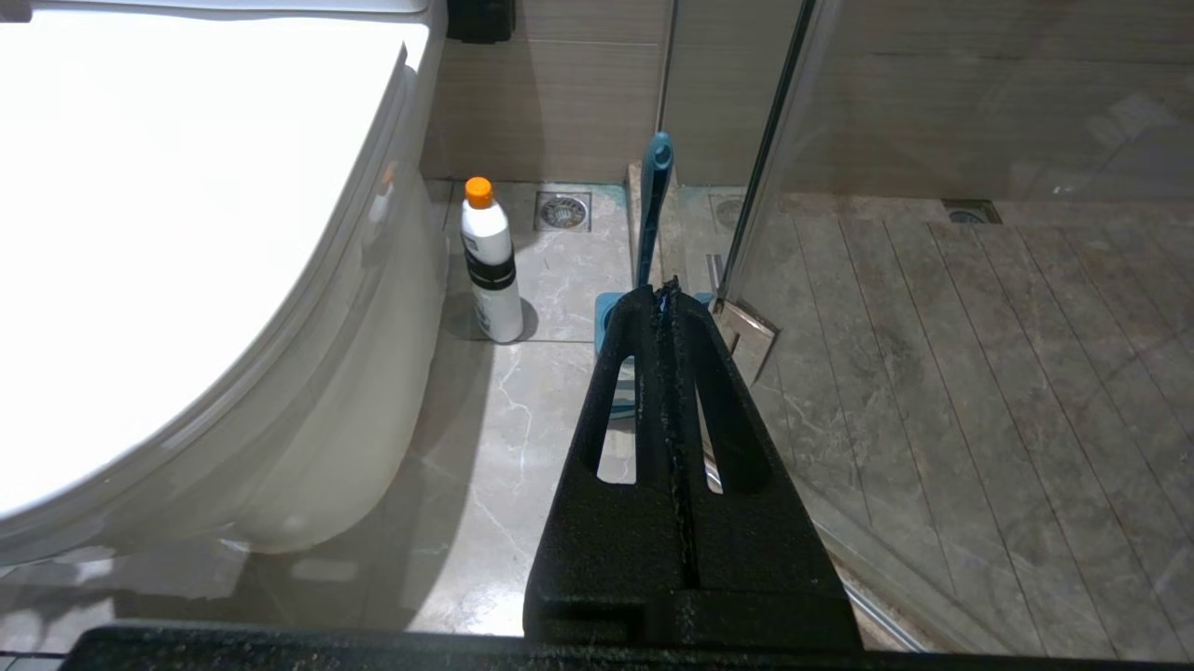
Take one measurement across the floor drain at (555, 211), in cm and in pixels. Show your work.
Actual size ≈ 9.2 cm
Endpoints: (536, 211), (588, 211)
Size in pixels = 588 - 536 = 52 px
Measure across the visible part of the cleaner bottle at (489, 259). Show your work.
Actual size ≈ 6.2 cm
Endpoints: (466, 263), (513, 256)
Size in pixels = √((513 - 466)² + (263 - 256)²) = 48 px
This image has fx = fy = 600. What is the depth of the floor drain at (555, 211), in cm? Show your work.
Depth = focal length · actual size / size in pixels = 600 · 9.2 / 52 = 106.2 cm
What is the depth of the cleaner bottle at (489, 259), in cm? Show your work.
Depth = focal length · actual size / size in pixels = 600 · 6.2 / 48 = 77.5 cm
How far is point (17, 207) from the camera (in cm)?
43.8
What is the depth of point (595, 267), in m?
0.980
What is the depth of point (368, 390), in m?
0.643
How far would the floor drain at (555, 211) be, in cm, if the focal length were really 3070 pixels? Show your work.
Depth = focal length · actual size / size in pixels = 3070 · 9.2 / 52 = 543.2 cm
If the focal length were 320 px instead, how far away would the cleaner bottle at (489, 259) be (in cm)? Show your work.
Depth = focal length · actual size / size in pixels = 320 · 6.2 / 48 = 41.3 cm
